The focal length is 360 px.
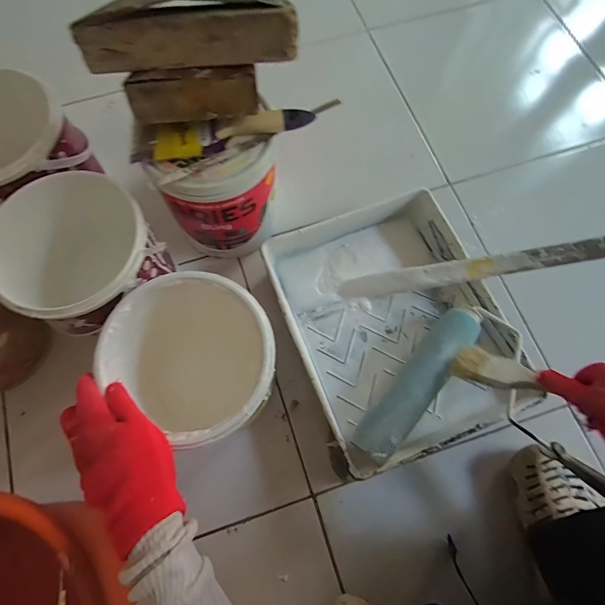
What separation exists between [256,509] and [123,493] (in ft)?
0.837

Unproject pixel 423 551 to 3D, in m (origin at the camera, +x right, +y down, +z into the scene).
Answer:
(0.158, 0.327, 0.479)

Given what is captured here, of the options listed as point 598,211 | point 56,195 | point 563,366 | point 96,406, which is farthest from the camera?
point 563,366

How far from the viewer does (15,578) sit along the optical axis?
39.6cm

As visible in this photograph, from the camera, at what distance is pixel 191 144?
16.41 inches

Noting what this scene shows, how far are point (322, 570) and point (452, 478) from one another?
21.9 cm

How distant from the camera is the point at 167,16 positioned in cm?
34.7

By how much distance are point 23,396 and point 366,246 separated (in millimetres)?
581

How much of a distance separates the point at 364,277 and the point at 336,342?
0.112 m

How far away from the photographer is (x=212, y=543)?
469 millimetres

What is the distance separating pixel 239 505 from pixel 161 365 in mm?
222

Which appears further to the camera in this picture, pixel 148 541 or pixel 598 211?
pixel 598 211

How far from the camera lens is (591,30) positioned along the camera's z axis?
4.454ft

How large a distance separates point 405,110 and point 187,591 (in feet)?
2.616

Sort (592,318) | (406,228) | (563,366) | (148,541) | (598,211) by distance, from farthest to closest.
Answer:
(563,366) > (592,318) > (598,211) > (406,228) > (148,541)

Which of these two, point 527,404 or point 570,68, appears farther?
point 570,68

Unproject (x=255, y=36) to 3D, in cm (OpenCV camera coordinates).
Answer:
(-4.8, -26.5, 36.3)

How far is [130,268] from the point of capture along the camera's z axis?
15.63 inches

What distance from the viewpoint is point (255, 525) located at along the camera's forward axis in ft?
1.601

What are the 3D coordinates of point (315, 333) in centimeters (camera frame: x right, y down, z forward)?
(1.9, 4.6, 54.3)

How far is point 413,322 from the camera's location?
21.87 inches

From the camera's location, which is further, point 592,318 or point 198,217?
point 592,318

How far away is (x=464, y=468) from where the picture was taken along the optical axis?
0.529m
